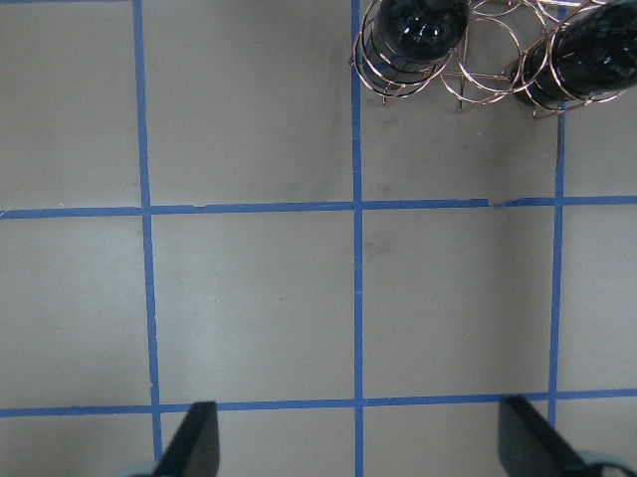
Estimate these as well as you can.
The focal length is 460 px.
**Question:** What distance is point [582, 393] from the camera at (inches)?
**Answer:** roughly 22.3 inches

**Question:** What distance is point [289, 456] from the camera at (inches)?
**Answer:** roughly 22.2 inches

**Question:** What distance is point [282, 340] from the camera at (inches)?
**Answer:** roughly 21.6 inches

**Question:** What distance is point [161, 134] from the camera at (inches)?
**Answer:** roughly 20.6 inches

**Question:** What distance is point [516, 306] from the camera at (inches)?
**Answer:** roughly 21.7 inches

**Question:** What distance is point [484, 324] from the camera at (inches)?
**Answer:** roughly 21.8 inches

